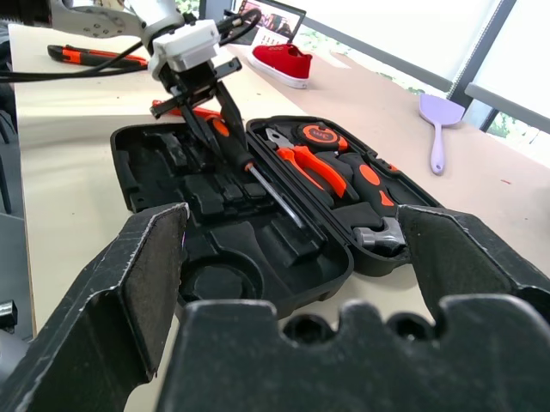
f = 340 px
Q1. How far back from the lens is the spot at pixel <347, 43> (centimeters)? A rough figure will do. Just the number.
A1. 103

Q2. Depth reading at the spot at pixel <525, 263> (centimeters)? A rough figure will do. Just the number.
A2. 6

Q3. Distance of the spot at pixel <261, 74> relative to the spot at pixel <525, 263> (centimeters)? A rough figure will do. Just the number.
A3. 70

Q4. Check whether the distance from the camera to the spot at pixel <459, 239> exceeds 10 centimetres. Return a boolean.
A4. false

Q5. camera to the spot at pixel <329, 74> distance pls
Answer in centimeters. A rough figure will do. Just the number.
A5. 85

